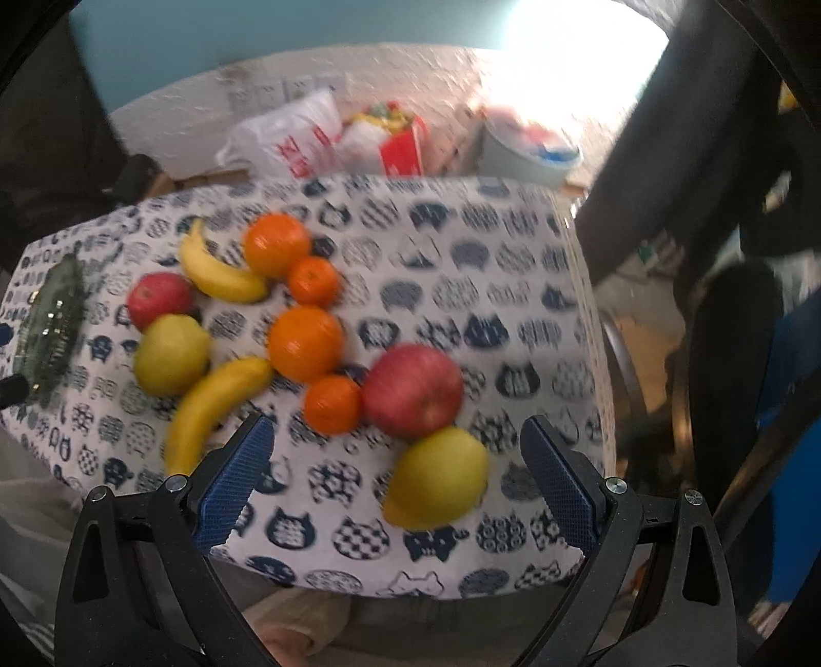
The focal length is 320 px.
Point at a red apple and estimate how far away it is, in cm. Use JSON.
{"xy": [413, 390], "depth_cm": 19.8}
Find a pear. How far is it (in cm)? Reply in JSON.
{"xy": [439, 477], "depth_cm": 17.8}
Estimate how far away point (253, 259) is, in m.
0.27
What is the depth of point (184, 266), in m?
0.28
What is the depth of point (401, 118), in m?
0.63
